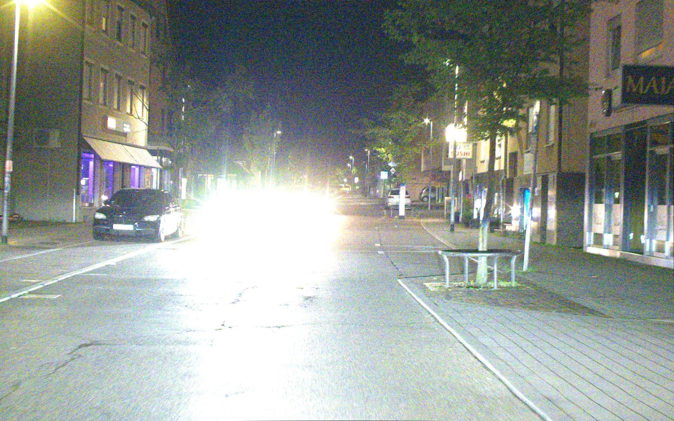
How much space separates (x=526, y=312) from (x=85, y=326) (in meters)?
5.56

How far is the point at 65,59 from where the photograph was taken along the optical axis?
144 ft

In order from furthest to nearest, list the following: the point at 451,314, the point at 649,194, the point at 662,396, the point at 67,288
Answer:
the point at 649,194 > the point at 67,288 > the point at 451,314 > the point at 662,396

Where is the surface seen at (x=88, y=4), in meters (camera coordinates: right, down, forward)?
(-8.99, -7.31, 43.88)

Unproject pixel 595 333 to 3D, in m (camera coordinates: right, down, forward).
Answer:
(2.83, 1.37, 13.06)

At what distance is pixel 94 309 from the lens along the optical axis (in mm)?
15447

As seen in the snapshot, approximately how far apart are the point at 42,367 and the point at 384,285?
10.4 meters

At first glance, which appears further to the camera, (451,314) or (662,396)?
(451,314)

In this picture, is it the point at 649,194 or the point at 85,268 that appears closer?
the point at 85,268

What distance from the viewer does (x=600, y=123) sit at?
29984mm

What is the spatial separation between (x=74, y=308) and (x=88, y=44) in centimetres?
2961

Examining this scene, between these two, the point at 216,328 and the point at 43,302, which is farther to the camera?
the point at 43,302

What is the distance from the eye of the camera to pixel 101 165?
46808 mm

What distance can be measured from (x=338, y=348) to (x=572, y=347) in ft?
7.64

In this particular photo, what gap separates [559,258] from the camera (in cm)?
2849

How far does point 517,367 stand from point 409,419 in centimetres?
259

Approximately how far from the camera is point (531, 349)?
11.9m

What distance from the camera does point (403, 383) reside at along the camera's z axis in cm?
995

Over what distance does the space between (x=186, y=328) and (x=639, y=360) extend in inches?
204

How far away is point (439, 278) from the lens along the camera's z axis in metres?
21.5

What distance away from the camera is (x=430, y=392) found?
377 inches

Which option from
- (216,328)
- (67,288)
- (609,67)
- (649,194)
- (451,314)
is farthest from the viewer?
(609,67)

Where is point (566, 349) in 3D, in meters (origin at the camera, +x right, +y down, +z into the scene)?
(2.26, 1.40, 11.74)
